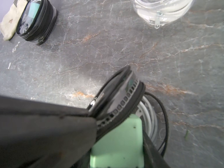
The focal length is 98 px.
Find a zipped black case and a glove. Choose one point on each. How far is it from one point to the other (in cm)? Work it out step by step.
Zipped black case: pixel (35, 21), depth ≈ 20.8 cm
Glove: pixel (9, 23), depth ≈ 33.1 cm
Gap across the image ≈ 20.0 cm
Depth gap = 33.1 - 20.8 = 12.3 cm
Straight-line distance = sqrt(gap across the image^2 + depth gap^2) = sqrt(20.0^2 + 12.3^2) = 23.5 cm
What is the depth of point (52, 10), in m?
0.231
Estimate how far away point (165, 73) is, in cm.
12.5
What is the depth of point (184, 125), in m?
0.108
